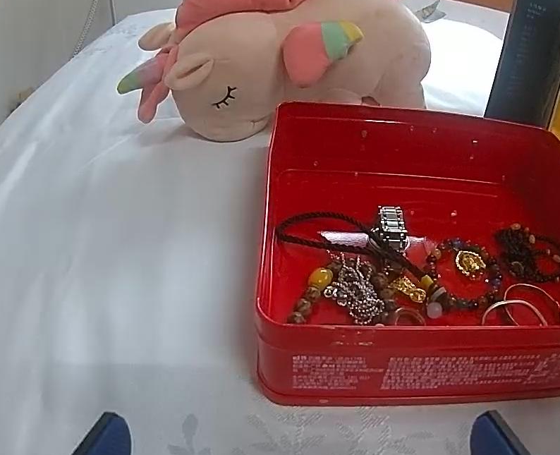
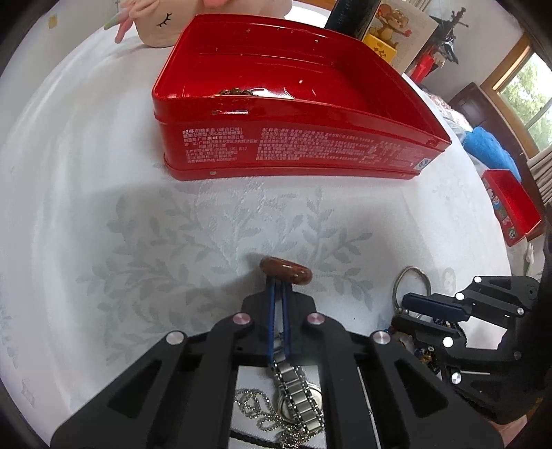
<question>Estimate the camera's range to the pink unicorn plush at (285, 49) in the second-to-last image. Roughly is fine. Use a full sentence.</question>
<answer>The estimated depth of the pink unicorn plush at (285, 49) in the second-to-last image from the camera is 36 cm.</answer>
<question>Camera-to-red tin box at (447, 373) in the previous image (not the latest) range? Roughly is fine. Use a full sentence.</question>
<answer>The z-distance from the camera to the red tin box at (447, 373) in the previous image (not the latest) is 19 cm.</answer>
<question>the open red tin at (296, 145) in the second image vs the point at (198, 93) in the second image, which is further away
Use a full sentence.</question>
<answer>Of the two, the open red tin at (296, 145) in the second image and the point at (198, 93) in the second image, the farther is the point at (198, 93) in the second image.</answer>
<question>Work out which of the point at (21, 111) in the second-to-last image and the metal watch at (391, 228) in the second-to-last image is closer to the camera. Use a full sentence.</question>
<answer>Depth-wise, of the point at (21, 111) in the second-to-last image and the metal watch at (391, 228) in the second-to-last image, the nearer is the metal watch at (391, 228) in the second-to-last image.</answer>
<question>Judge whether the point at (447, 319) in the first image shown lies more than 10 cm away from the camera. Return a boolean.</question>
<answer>True</answer>
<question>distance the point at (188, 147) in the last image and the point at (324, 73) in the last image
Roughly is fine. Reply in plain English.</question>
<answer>Straight-line distance, the point at (188, 147) in the last image to the point at (324, 73) in the last image: 26 cm.</answer>
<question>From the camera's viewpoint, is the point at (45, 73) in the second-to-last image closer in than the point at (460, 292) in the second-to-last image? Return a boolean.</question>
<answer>False</answer>
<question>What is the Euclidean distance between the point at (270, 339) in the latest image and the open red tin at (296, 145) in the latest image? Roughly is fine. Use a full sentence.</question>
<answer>Taking depth into account, the point at (270, 339) in the latest image and the open red tin at (296, 145) in the latest image are 11 cm apart.</answer>
